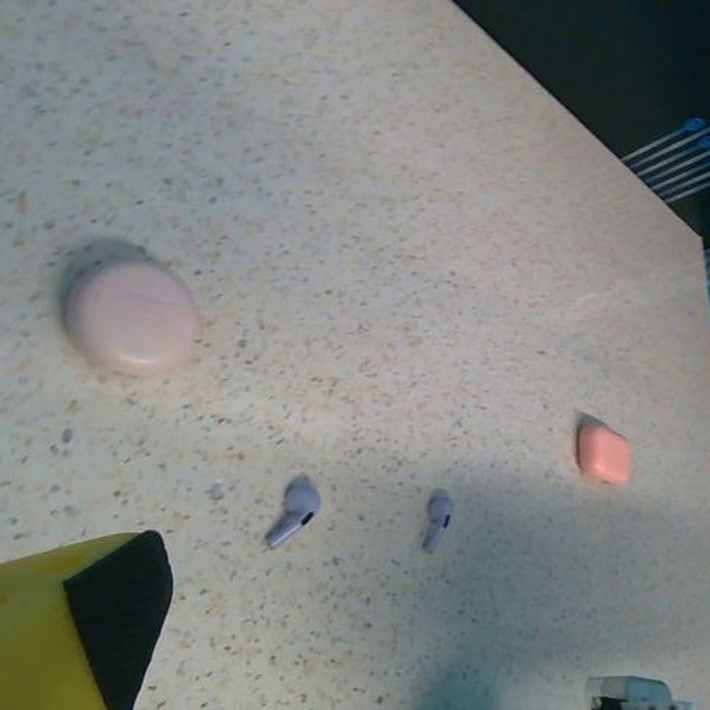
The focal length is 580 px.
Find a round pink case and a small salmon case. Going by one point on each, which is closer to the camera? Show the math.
Round pink case: at (132, 317), depth ≈ 22.6 cm
Small salmon case: at (604, 453), depth ≈ 45.7 cm
Depths: 22.6 < 45.7
Answer: round pink case
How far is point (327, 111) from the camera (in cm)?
35.4
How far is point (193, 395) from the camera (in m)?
0.257
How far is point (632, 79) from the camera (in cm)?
55.8
